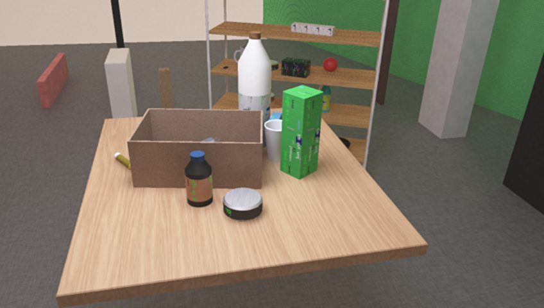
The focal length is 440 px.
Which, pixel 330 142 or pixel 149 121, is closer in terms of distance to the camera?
pixel 149 121

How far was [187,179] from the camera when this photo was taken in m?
0.931

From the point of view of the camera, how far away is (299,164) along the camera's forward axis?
1051 mm

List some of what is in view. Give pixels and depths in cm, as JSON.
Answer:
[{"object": "bottle", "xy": [255, 79], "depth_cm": 112.2}, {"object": "marker", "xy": [122, 160], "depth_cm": 110.4}, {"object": "cup", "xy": [273, 140], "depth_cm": 110.7}]

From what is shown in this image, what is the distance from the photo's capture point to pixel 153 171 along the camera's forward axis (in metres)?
1.001

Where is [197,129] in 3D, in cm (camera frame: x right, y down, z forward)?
(-19.9, -6.6, 116.8)

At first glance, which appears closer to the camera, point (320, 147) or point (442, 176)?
point (320, 147)

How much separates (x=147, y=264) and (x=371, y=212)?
18.78 inches

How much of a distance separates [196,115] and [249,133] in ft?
0.483

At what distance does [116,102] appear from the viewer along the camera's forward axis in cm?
280.4

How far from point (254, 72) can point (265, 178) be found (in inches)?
10.76

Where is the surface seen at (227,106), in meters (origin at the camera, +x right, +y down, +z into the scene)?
(-0.237, -0.254, 2.311)

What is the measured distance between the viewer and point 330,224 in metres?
0.912

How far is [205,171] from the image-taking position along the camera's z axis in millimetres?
925

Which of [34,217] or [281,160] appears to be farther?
[34,217]

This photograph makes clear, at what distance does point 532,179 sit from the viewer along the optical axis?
224.7 cm

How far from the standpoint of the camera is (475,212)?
7.237 feet

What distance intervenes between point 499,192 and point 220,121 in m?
1.869
